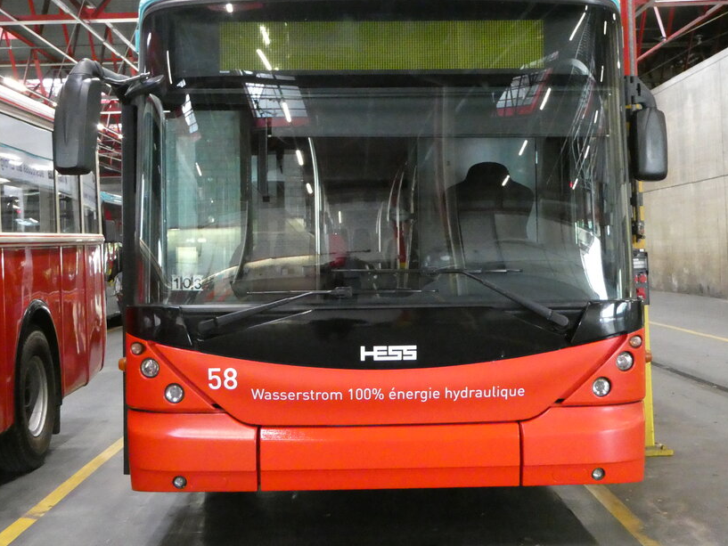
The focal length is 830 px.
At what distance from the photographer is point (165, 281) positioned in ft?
13.7

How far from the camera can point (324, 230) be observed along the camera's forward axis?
418 cm

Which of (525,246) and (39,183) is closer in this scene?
(525,246)

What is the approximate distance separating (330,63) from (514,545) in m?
2.83

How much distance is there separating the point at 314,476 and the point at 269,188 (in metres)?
1.46

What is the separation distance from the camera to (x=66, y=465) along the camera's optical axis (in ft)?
22.1

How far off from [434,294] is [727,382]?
23.1 ft

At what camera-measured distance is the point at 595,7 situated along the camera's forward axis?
14.2 feet

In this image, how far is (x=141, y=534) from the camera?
499cm

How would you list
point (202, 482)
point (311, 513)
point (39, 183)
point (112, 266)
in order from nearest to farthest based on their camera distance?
point (202, 482) → point (311, 513) → point (39, 183) → point (112, 266)

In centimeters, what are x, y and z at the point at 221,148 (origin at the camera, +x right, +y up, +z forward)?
(-73, 64, 422)

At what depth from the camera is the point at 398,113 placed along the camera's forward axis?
4.26 meters

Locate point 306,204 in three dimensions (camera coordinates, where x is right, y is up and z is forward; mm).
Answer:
(-291, 350, 4206)

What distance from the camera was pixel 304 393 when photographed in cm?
413

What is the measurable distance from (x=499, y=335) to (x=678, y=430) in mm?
4237

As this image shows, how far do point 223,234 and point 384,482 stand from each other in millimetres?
1482

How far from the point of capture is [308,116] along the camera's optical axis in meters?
4.25

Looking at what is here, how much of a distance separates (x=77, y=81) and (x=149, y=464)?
76.4 inches

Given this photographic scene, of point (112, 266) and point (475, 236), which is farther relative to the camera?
point (112, 266)

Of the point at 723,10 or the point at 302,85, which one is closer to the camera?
the point at 302,85

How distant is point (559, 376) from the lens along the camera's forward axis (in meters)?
4.20

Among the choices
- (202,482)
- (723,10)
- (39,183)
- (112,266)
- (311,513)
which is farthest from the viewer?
(723,10)

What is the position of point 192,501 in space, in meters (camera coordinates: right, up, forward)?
(-1.16, -1.54, 5.66)
